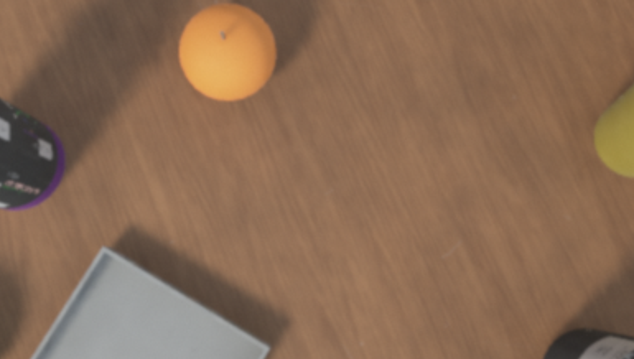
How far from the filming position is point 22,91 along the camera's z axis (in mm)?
491

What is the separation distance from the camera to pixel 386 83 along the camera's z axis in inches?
19.64

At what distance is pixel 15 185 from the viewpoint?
0.422 meters

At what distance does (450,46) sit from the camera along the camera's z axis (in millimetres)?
504

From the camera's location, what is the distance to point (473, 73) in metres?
0.502
